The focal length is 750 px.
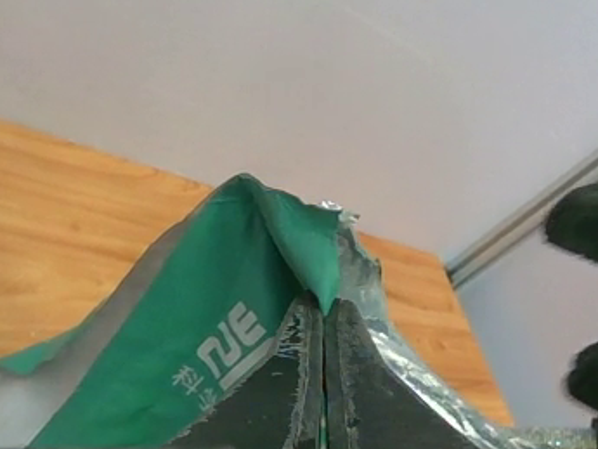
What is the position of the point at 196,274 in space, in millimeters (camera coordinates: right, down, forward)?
(-21, 11, 159)

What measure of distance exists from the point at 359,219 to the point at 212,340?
2.449ft

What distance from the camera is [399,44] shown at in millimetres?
687

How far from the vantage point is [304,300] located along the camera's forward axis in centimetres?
13.9

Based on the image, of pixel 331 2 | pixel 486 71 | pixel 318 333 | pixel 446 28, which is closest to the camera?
pixel 318 333

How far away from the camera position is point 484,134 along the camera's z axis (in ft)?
2.729

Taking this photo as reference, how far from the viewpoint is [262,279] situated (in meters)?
0.152

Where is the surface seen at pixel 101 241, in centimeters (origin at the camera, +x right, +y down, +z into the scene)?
(-16.1, 1.4, 62.0)

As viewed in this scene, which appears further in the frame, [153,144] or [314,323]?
[153,144]

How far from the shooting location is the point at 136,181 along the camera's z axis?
69.5 cm

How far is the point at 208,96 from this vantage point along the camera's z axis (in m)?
0.673

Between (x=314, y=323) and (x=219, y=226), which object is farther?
(x=219, y=226)

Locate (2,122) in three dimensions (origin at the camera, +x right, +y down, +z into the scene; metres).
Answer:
(-0.244, -0.084, 0.627)

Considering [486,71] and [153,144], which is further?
[486,71]

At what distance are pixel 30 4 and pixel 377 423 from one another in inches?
21.33

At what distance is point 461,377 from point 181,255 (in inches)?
30.00

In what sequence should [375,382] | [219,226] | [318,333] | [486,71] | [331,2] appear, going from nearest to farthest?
[375,382] → [318,333] → [219,226] → [331,2] → [486,71]

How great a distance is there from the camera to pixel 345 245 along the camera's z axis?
0.472ft

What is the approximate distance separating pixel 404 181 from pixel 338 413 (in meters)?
0.785

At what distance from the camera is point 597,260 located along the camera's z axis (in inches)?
6.07

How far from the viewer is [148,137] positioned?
2.274ft

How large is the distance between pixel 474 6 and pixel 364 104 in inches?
5.51

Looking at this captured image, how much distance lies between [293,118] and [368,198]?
0.180 meters
